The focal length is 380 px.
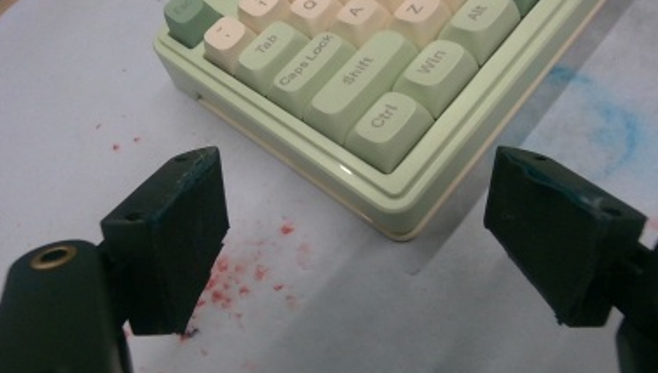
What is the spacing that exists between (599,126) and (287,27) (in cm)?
11.1

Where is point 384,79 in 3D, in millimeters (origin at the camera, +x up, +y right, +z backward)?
(34, 18, -120)

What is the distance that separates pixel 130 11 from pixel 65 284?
243 millimetres

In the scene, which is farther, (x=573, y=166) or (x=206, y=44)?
(x=206, y=44)

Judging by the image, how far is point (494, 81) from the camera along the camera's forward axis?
0.115 metres

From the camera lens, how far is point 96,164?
188 millimetres

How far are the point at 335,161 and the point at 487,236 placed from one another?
0.052 meters

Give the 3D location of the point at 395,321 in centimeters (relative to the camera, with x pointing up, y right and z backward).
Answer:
(-4.1, 2.0, -11.2)

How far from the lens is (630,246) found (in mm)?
69

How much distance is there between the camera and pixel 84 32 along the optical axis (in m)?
0.256

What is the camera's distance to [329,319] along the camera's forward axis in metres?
0.118

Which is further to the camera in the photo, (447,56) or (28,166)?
(28,166)

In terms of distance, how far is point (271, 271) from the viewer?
0.433 ft

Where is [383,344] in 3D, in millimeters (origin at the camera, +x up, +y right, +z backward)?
(-47, 16, -110)

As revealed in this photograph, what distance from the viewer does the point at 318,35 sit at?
0.135 m

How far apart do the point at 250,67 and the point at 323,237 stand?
66 millimetres

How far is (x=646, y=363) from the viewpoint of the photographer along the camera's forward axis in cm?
6.1

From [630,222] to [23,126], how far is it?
284mm

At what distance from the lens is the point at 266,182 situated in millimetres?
151

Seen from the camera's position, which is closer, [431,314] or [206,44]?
[431,314]

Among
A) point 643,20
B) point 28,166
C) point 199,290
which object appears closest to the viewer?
point 199,290

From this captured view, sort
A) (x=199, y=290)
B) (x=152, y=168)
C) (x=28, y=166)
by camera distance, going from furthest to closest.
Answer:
(x=28, y=166), (x=152, y=168), (x=199, y=290)
